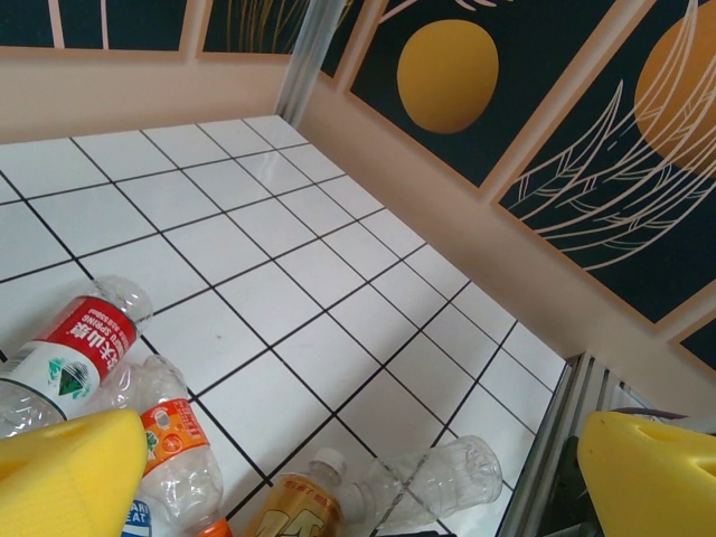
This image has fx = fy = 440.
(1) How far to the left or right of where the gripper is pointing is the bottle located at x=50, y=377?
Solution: left by 221 millimeters
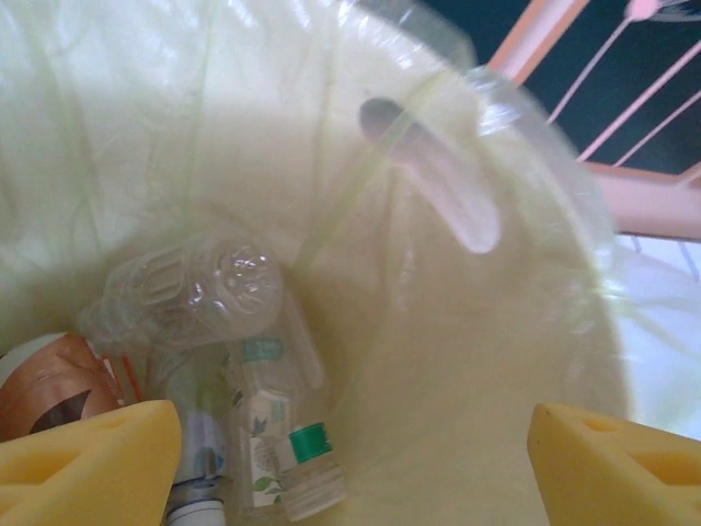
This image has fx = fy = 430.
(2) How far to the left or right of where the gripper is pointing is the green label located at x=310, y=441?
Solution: left by 26 millimeters
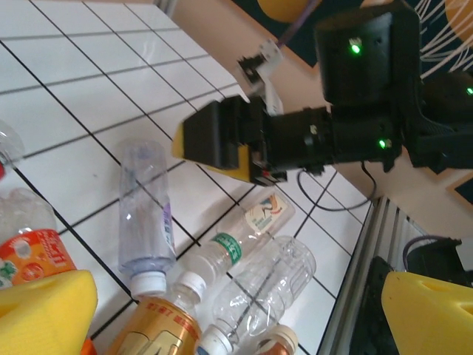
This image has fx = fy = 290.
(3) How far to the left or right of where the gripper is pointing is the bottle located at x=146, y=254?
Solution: left by 85 millimeters
